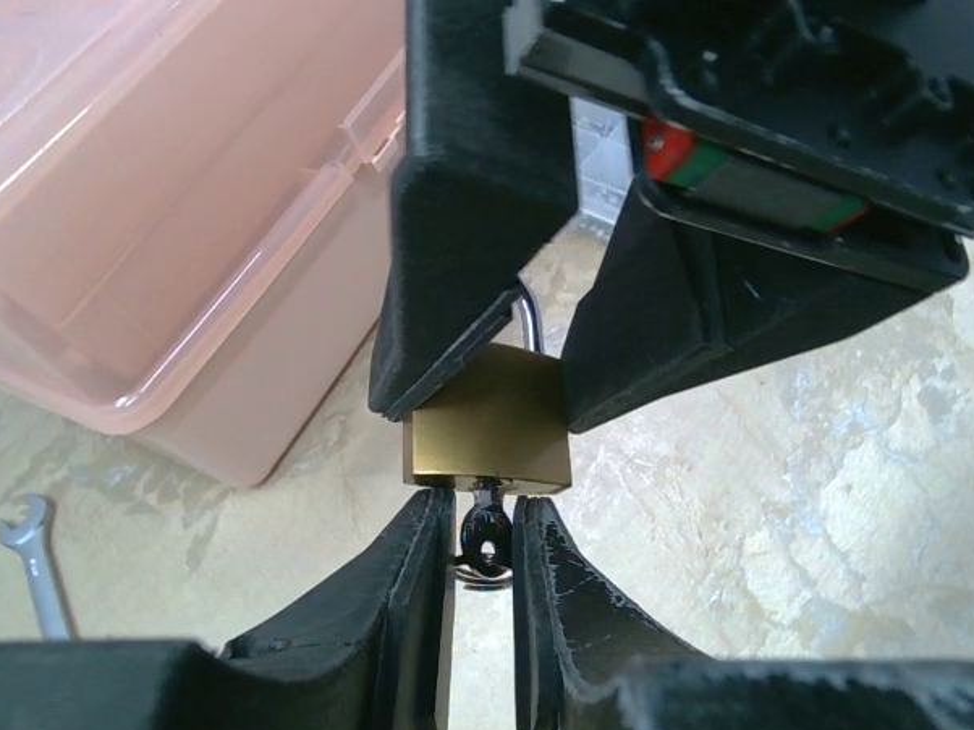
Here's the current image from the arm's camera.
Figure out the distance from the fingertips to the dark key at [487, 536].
0.021 metres.

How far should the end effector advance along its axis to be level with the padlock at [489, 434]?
0.006 metres.

